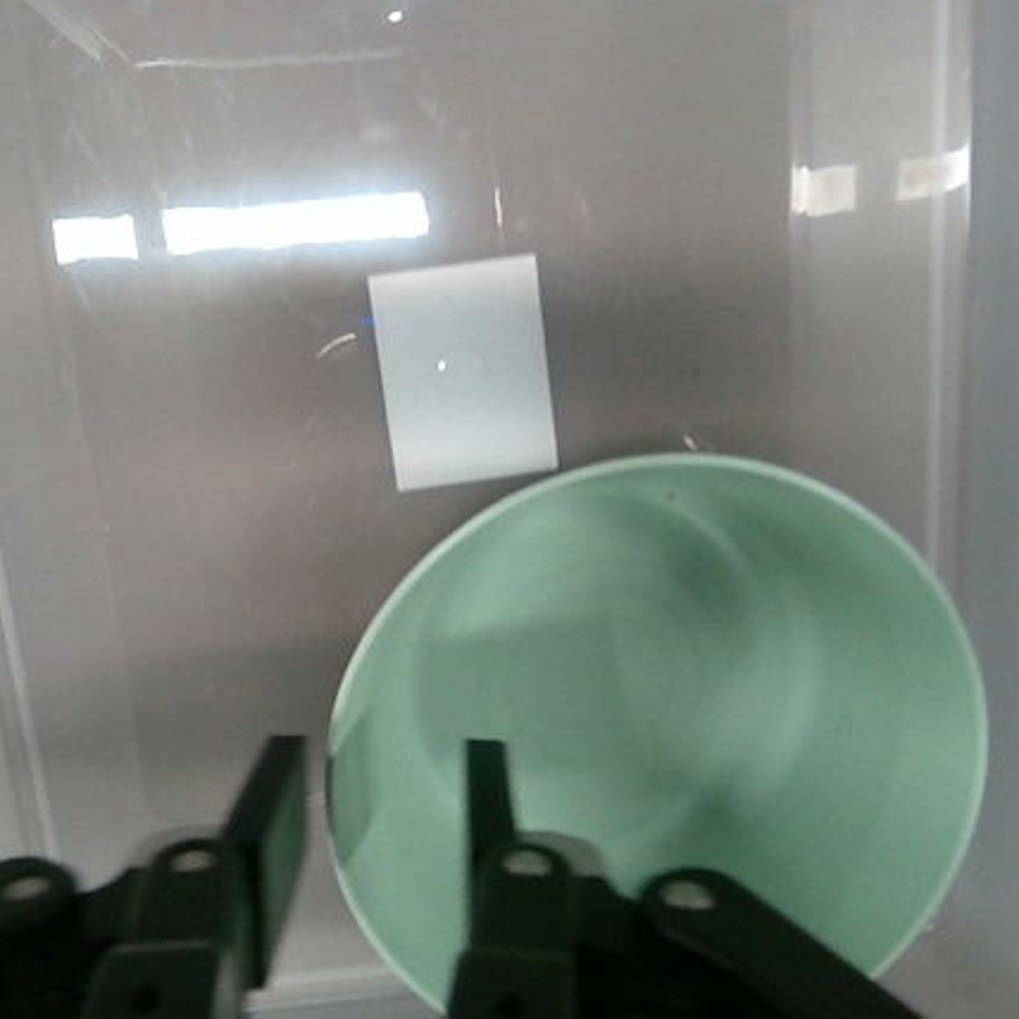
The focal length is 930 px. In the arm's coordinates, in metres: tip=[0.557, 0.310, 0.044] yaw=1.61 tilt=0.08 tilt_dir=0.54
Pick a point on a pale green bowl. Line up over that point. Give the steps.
Pale green bowl: at (696, 708)
Spot straight below the gripper: (385, 764)
Offset right in the image ~ 0.071 m
Offset up in the image ~ 0.000 m
Image right, in the arm's axes = (cos(yaw), sin(yaw)) = (cos(1.61), sin(1.61)) = (-0.039, 0.999)
Image up, in the arm's axes = (-sin(yaw), cos(yaw)) = (-0.999, -0.039)
Move = offset right * image right + offset up * image up = 0.071 * (-0.039, 0.999) + 0.000 * (-0.999, -0.039) = (-0.003, 0.071) m
Goal = tip + move = (0.557, 0.310) + (-0.003, 0.071) = (0.554, 0.381) m
Length of the move = sqrt((-0.003)**2 + 0.071**2) = 0.071 m
Already lined up (within 0.02 m)? 0.071 >= 0.02, so no
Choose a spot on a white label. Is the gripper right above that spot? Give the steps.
White label: at (470, 367)
Spot straight below the gripper: (385, 764)
Offset right in the image ~ 0.019 m
Offset up in the image ~ 0.079 m
Image right, in the arm's axes = (cos(yaw), sin(yaw)) = (cos(1.61), sin(1.61)) = (-0.039, 0.999)
Image up, in the arm's axes = (-sin(yaw), cos(yaw)) = (-0.999, -0.039)
Move = offset right * image right + offset up * image up = 0.019 * (-0.039, 0.999) + 0.079 * (-0.999, -0.039) = (-0.080, 0.016) m
Goal = tip + move = (0.557, 0.310) + (-0.080, 0.016) = (0.477, 0.326) m
Length of the move = sqrt((-0.080)**2 + 0.016**2) = 0.082 m
Lined up (within 0.02 m)? 0.082 >= 0.02, so no
